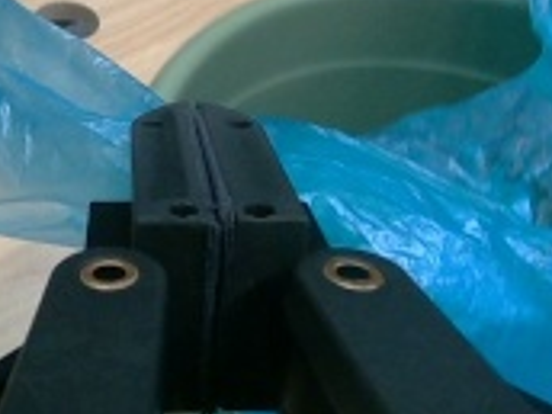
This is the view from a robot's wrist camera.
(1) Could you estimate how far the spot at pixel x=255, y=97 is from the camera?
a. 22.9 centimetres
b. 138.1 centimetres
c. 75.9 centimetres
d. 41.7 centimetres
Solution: a.
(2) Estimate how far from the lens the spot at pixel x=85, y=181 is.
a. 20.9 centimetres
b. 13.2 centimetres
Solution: b.
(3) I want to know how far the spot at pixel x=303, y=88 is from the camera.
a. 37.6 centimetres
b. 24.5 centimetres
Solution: b.
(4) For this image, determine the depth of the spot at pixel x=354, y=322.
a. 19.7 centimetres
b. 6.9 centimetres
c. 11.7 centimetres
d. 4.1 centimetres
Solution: b.
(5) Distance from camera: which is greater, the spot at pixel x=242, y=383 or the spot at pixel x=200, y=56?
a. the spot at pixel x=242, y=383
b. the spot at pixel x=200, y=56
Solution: b.
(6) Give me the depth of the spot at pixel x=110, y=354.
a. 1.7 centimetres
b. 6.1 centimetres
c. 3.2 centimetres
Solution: b.
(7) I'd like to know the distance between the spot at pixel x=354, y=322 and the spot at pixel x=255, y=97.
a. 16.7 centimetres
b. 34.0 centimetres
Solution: a.
